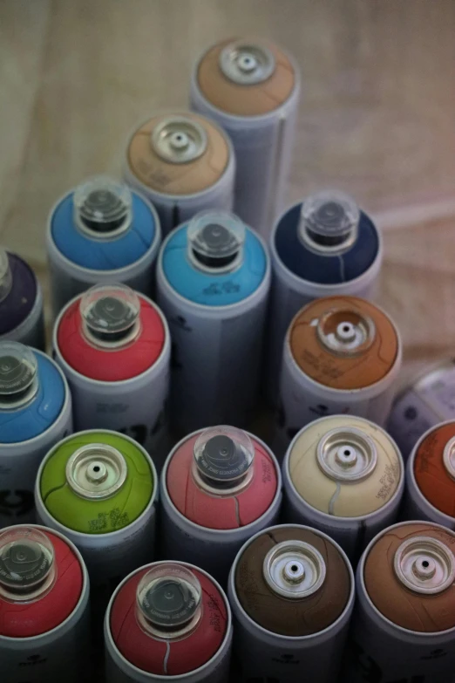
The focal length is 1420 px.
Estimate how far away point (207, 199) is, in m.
0.92
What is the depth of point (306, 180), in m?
1.17
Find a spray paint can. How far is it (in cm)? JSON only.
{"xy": [214, 319], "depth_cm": 87.9}
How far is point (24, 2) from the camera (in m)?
1.18
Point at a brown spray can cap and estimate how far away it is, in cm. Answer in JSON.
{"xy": [293, 581], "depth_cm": 74.9}
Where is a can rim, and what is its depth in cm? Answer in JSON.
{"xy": [279, 635], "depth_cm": 74.0}
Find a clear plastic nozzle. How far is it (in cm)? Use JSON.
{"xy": [168, 601], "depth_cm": 72.8}
